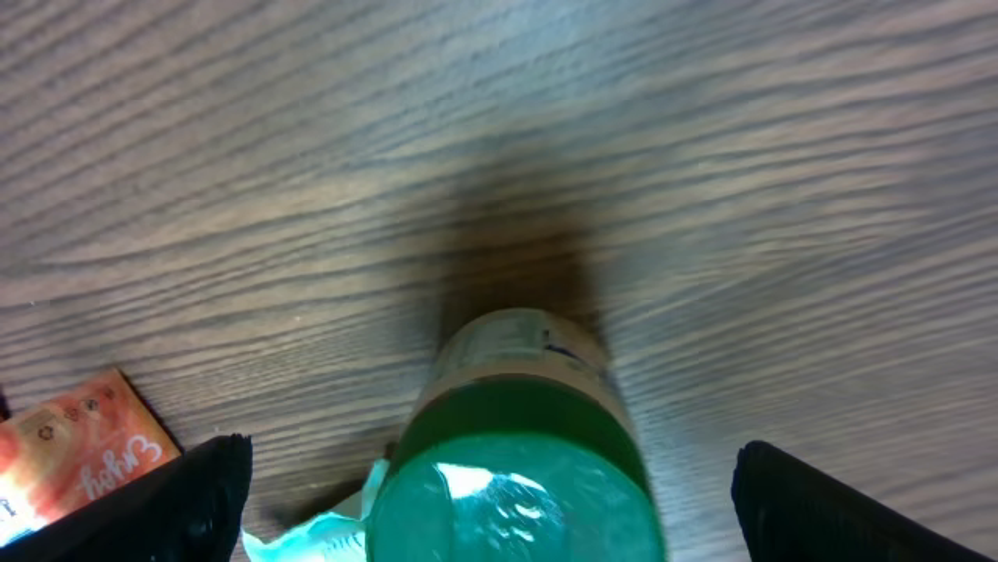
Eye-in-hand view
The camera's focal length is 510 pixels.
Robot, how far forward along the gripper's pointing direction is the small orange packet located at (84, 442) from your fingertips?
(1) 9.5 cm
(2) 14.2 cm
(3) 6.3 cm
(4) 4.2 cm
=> 3
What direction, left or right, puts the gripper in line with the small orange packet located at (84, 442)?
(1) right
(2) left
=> 2
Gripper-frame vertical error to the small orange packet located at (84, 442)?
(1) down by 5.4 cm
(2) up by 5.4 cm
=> 1
